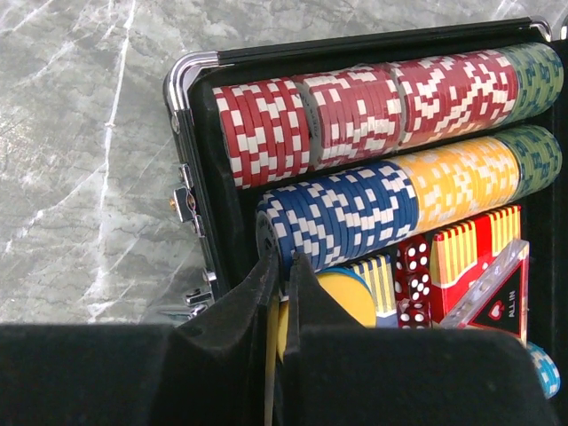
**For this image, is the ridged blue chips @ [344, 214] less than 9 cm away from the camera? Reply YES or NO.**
NO

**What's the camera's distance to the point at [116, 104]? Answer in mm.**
160 mm

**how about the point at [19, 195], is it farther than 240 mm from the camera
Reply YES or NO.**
NO

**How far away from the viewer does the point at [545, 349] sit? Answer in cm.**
24.4 cm

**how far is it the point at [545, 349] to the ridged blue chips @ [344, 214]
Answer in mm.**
193 mm

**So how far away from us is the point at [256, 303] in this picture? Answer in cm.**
9.2 cm

